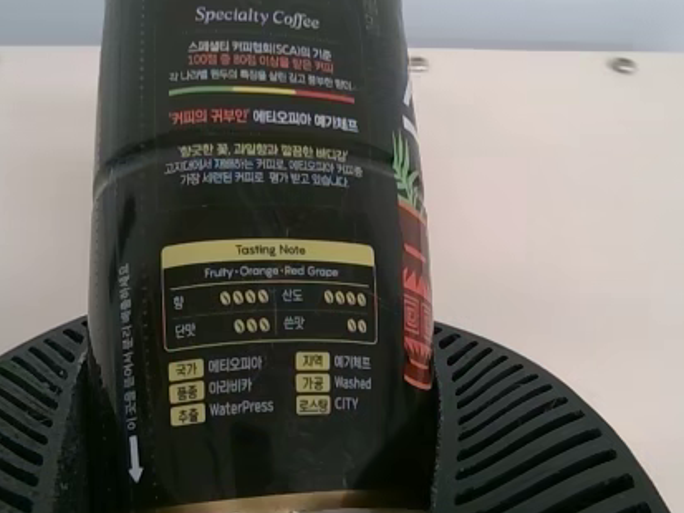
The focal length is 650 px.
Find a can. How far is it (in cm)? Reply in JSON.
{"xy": [260, 288], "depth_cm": 9.4}
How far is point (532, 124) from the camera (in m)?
0.372
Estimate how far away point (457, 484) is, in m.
0.083
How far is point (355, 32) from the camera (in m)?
0.107
